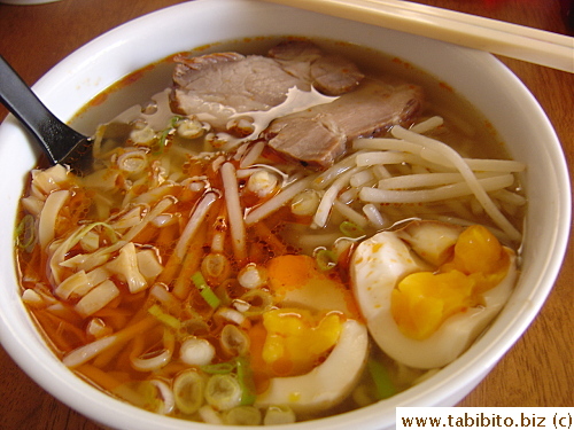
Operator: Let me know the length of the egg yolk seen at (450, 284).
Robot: 41 millimeters
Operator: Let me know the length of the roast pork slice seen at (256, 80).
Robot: 79 millimeters
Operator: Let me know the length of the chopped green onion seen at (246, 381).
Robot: 15 millimeters
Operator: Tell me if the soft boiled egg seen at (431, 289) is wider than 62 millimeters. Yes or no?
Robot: no
